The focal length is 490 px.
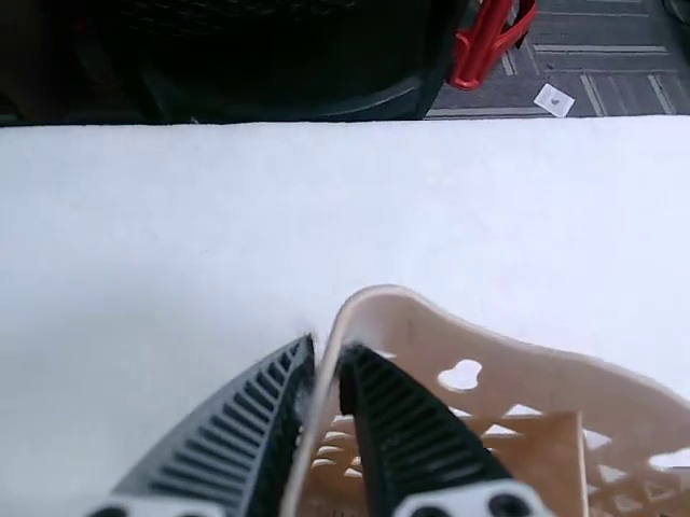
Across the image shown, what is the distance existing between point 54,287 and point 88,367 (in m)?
0.043

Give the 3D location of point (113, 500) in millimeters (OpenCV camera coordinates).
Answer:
(-35, 39, 78)

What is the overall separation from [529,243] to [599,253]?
3.8 cm

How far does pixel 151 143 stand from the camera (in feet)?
0.828

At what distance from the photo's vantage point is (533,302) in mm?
247

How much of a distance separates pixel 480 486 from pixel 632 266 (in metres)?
0.225

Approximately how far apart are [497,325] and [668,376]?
0.300ft

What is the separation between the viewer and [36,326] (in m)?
0.228

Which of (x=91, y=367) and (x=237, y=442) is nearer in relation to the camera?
(x=237, y=442)

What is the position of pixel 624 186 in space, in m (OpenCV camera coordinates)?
(0.156, -0.035, 0.265)

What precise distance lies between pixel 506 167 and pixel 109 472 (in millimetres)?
240

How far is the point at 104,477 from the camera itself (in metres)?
0.215

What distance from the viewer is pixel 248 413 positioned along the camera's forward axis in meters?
0.099

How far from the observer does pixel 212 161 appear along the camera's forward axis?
0.253 metres

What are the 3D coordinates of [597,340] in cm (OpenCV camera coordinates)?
(13.2, 4.4, 24.6)

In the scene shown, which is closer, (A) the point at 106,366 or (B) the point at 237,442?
(B) the point at 237,442

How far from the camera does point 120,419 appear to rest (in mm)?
221

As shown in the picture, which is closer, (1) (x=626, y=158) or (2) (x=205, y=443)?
(2) (x=205, y=443)

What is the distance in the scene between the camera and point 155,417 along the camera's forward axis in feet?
0.729

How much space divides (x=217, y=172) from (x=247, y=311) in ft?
0.240

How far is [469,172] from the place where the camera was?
25.8 centimetres
